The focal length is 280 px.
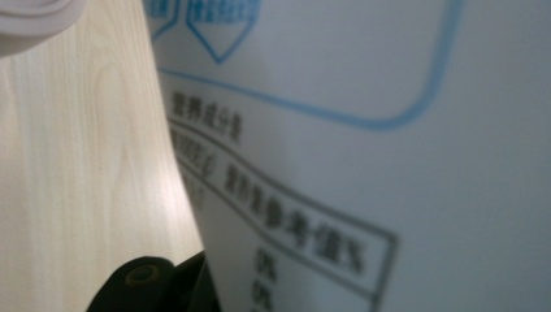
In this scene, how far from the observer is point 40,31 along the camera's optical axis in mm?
74

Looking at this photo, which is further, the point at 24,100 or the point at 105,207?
the point at 105,207

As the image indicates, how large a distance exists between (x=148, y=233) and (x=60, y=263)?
6.7cm

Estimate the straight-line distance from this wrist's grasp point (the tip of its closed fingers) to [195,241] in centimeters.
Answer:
19.6

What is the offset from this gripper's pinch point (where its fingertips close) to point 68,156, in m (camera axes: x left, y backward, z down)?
(0.135, -0.059, -0.006)

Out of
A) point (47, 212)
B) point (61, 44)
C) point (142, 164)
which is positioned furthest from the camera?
point (142, 164)

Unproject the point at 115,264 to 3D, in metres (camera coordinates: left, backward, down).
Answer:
(0.105, -0.184, 0.071)

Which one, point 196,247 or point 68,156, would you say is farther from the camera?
point 196,247

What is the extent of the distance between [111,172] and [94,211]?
3.1 cm

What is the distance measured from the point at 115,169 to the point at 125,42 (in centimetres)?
12.1

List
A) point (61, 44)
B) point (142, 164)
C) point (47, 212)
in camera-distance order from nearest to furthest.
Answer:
point (47, 212) < point (61, 44) < point (142, 164)

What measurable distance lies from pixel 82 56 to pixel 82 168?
0.274 feet

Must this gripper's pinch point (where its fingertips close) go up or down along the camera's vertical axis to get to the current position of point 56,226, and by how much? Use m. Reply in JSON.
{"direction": "down", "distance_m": 0.033}

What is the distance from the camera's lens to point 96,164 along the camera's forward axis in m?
0.189

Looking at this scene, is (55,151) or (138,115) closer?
(55,151)

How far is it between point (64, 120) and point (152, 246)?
108mm

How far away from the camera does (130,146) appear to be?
0.732ft

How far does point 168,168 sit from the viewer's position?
0.260m

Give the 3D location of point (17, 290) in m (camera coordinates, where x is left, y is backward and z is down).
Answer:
(0.121, -0.132, 0.063)

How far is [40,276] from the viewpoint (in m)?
0.143

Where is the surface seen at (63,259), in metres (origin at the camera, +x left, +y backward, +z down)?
(0.117, -0.154, 0.057)

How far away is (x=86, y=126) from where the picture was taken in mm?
189

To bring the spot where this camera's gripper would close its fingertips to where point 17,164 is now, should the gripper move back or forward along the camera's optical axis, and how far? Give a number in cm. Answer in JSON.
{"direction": "forward", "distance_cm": 3.3}

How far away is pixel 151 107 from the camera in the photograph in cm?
26.0

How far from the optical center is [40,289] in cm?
14.1

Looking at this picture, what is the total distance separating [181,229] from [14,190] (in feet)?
0.439

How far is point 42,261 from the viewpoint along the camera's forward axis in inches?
5.69
